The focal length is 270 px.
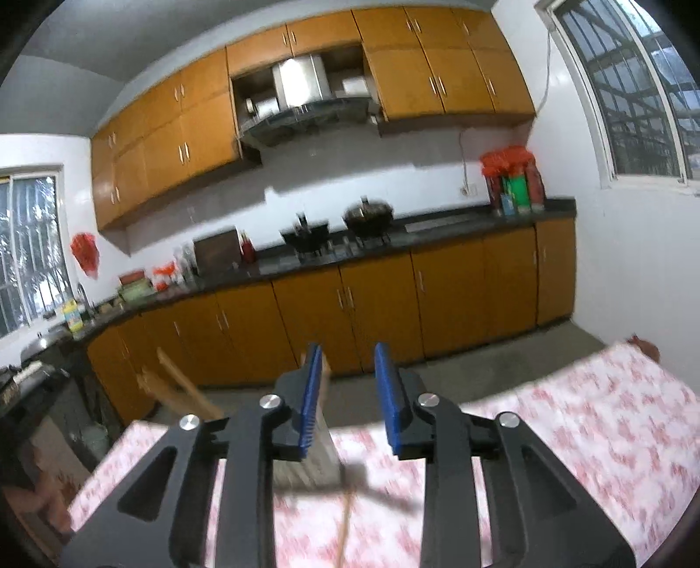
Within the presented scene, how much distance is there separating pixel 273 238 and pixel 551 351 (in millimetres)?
2074

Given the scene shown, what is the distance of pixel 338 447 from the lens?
1.275 ft

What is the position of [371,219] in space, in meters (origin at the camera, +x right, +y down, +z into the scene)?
(0.136, -0.378, 1.519)

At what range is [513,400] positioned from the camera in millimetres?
380

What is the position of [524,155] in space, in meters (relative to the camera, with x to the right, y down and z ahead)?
(1.293, -0.953, 1.491)

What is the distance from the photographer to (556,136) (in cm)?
116.1

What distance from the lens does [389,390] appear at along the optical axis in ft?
0.279

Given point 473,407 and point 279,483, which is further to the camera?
point 473,407

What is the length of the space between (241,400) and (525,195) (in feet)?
7.950

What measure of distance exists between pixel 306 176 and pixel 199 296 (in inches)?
43.50

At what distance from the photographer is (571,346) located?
3.995ft

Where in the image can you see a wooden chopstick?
(346, 524)

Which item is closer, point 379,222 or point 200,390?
point 379,222

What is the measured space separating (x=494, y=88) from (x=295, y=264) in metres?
1.771

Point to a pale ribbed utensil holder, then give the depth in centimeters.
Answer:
(322,463), 28.5 centimeters

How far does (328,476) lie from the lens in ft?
0.968

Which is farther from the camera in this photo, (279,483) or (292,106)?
(292,106)

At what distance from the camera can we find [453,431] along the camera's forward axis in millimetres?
64

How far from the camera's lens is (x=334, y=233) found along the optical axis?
1.922 metres
